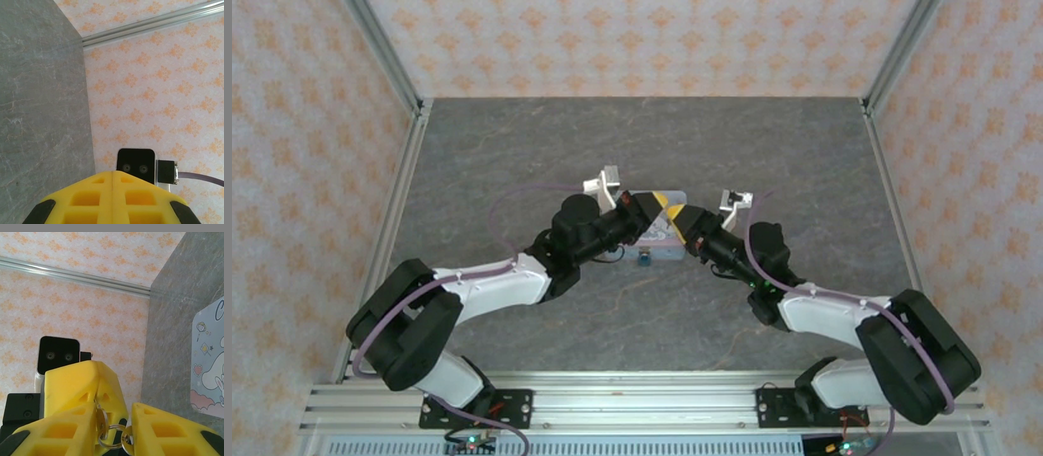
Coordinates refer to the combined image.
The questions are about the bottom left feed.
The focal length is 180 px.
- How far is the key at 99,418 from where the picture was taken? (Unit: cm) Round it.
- 9 centimetres
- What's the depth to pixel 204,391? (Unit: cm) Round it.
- 21 centimetres
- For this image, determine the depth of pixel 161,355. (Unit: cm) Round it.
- 55 centimetres
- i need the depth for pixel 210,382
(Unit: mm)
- 199 millimetres
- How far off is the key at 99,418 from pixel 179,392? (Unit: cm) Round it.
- 36 centimetres
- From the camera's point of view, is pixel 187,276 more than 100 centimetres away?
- nope
